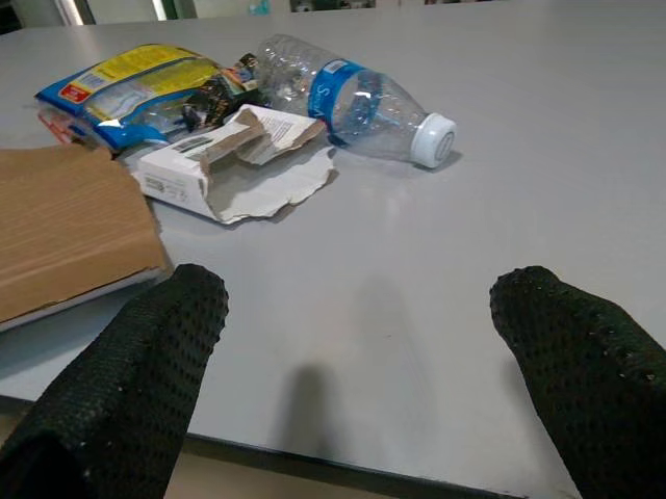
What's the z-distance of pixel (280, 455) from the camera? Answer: 14 cm or so.
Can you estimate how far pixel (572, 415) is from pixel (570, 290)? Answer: I get 2 cm.
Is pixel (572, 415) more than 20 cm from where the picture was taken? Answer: No.
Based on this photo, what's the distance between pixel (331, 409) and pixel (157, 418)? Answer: About 9 cm.
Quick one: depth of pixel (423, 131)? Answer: That's 25 cm.
